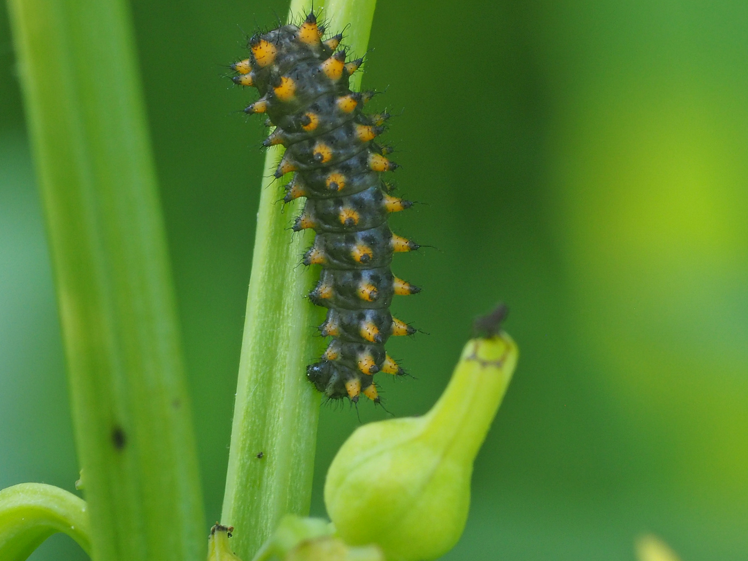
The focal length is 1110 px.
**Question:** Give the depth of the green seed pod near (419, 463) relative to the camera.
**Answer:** 5.5 centimeters

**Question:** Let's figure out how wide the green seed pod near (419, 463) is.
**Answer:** 0.6 centimeters

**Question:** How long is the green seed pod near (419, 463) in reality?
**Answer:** 1.3 centimeters

